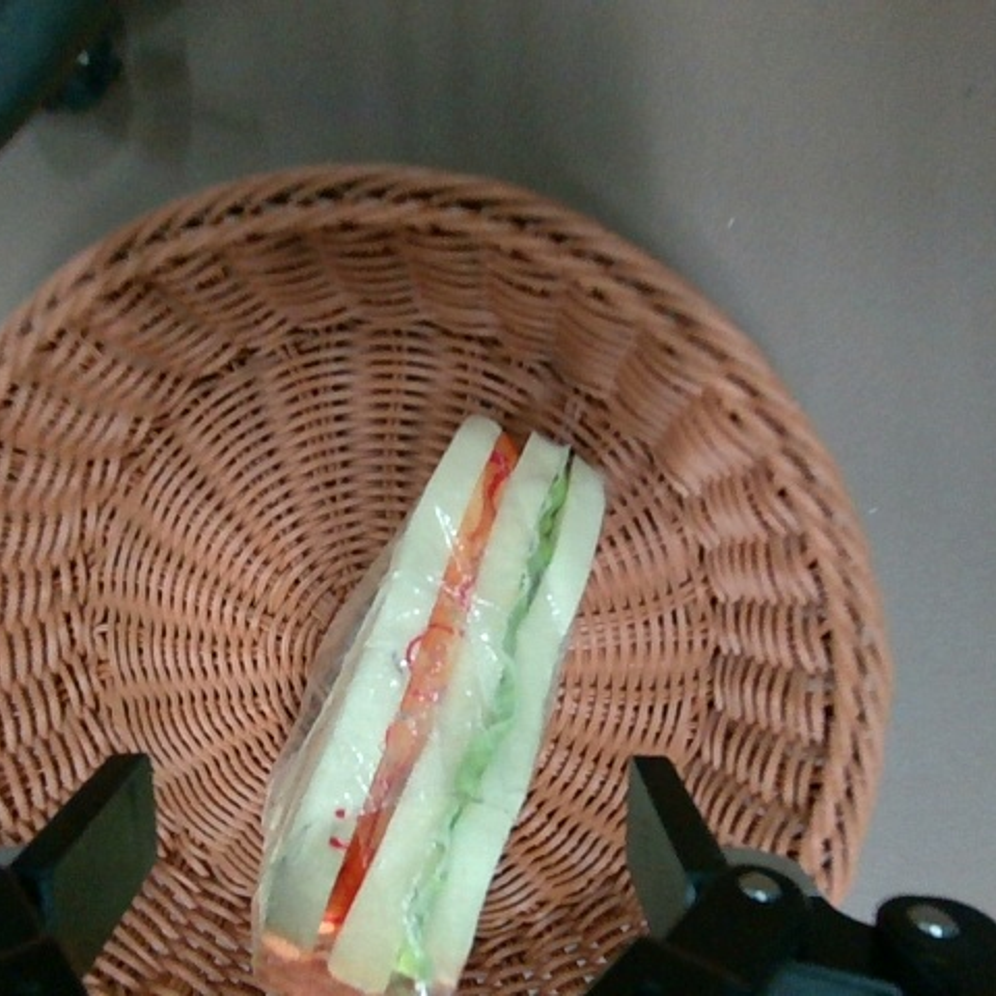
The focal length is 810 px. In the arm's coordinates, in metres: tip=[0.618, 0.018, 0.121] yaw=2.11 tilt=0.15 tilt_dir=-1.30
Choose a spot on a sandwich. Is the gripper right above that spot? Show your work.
Sandwich: at (443, 727)
Where the gripper would land: (413, 734)
Gap right in the image: about 0.006 m
Gap up in the image: about 0.000 m
Image right, in the arm's axes = (cos(yaw), sin(yaw)) = (cos(2.11), sin(2.11)) = (-0.513, 0.858)
Image up, in the arm's axes = (-sin(yaw), cos(yaw)) = (-0.858, -0.513)
Move = gap right * image right + gap up * image up = 0.006 * (-0.513, 0.858) + 0.000 * (-0.858, -0.513) = (-0.003, 0.005) m
Target = tip + move = (0.618, 0.018) + (-0.003, 0.005) = (0.615, 0.023) m
Distance to move = sqrt((-0.003)^2 + 0.005^2) = 0.006 m
Lined up (within 0.02 m)? 0.006 < 0.02, so yes
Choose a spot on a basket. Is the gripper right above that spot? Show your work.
Basket: at (102, 519)
Where the gripper would land: (413, 734)
Gap right in the image: about -0.128 m
Gap up in the image: about 0.035 m
Image right, in the arm's axes = (cos(yaw), sin(yaw)) = (cos(2.11), sin(2.11)) = (-0.513, 0.858)
Image up, in the arm's axes = (-sin(yaw), cos(yaw)) = (-0.858, -0.513)
Move = gap right * image right + gap up * image up = -0.128 * (-0.513, 0.858) + 0.035 * (-0.858, -0.513) = (0.036, -0.128) m
Target = tip + move = (0.618, 0.018) + (0.036, -0.128) = (0.654, -0.110) m
Distance to move = sqrt(0.036^2 + (-0.128)^2) = 0.133 m
Lined up (within 0.02 m)? 0.133 >= 0.02, so no
